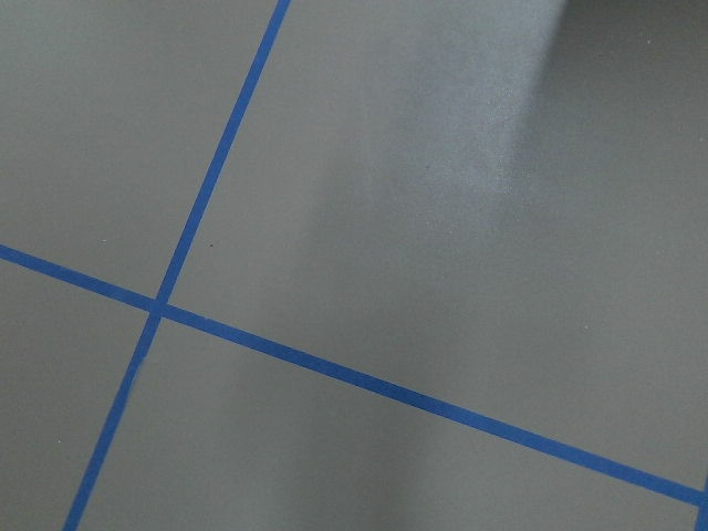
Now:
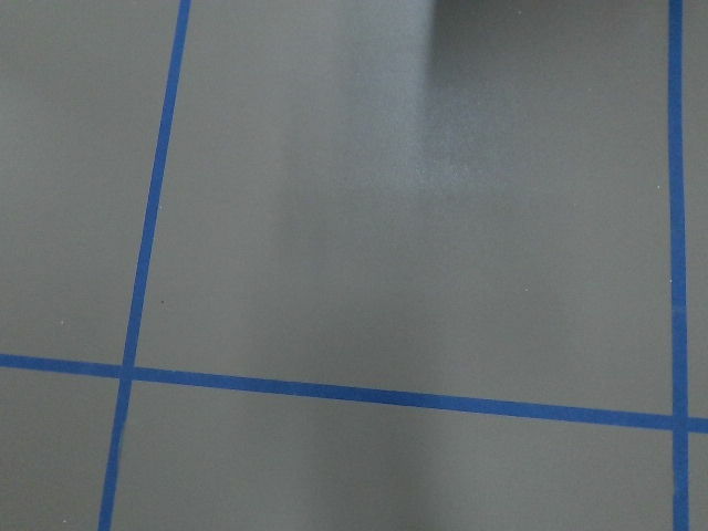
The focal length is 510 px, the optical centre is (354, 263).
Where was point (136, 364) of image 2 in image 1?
[169, 302]
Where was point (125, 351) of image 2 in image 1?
[162, 286]
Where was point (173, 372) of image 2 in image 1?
[205, 319]
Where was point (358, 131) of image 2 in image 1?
[452, 122]
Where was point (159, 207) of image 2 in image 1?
[230, 149]
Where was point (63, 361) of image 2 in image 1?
[96, 280]
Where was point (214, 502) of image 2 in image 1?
[216, 460]
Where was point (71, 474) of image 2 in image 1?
[78, 395]
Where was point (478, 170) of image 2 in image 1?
[566, 193]
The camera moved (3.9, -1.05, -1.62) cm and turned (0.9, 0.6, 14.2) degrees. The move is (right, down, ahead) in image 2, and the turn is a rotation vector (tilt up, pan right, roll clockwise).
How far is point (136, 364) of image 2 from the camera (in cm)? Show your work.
In image 1: (169, 302)
Lens distortion: small
With the camera's turn undone = (169, 302) rotated by (-0.9, -0.6, -14.2) degrees = (179, 355)
Shift in x = 179 - 136 = 43 px
Pixels from centre = 179 - 354 = -175 px
Depth = (focal length × move right - pixels from centre × move ahead) / shift = (510 × 3.9 - (-175) × (-1.62)) / 43 = (1989 - 283.5) / 43 = 1705.5 / 43 = 39.7 cm
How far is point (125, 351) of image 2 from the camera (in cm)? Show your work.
In image 1: (162, 286)
Lens distortion: small
With the camera's turn undone = (162, 286) rotated by (-0.9, -0.6, -14.2) degrees = (168, 341)
Shift in x = 168 - 125 = 43 px
Pixels from centre = 168 - 354 = -186 px
Depth = (focal length × move right - pixels from centre × move ahead) / shift = (510 × 3.9 - (-186) × (-1.62)) / 43 = (1989 - 301.32) / 43 = 1687.68 / 43 = 39.2 cm
